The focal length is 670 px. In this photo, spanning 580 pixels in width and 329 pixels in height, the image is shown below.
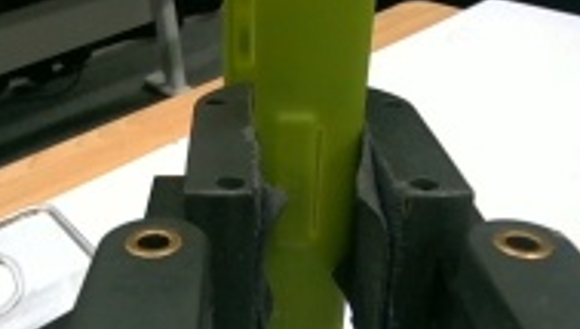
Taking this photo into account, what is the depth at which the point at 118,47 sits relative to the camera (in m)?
2.374

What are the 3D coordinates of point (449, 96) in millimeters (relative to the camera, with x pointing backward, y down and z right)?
(-519, -51, 121)

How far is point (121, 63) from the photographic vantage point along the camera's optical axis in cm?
225.5

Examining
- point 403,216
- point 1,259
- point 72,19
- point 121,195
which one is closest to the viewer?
point 403,216

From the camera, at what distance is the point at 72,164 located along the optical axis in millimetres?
492

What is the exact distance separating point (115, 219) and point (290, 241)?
0.320m

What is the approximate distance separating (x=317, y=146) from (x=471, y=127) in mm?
402

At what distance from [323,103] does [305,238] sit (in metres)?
0.020

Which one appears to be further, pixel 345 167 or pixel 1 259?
pixel 1 259

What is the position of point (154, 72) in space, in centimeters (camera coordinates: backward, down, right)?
(-216.6, -30.1, -44.6)

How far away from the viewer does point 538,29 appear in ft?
2.046

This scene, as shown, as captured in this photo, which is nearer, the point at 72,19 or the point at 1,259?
the point at 1,259

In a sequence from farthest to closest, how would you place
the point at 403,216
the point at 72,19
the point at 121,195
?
the point at 72,19 > the point at 121,195 > the point at 403,216

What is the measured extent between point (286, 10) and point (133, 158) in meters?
0.429

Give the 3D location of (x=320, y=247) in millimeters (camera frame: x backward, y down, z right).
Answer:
(-99, 12, 4)

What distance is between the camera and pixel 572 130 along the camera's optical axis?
0.468 m

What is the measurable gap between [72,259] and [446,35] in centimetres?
40.6

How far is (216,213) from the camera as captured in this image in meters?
0.078

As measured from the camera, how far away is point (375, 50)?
0.638 meters

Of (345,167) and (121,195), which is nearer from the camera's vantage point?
(345,167)

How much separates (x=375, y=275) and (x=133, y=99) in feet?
6.571

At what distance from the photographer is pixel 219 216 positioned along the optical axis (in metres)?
0.078

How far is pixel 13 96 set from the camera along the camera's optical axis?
2.074 metres
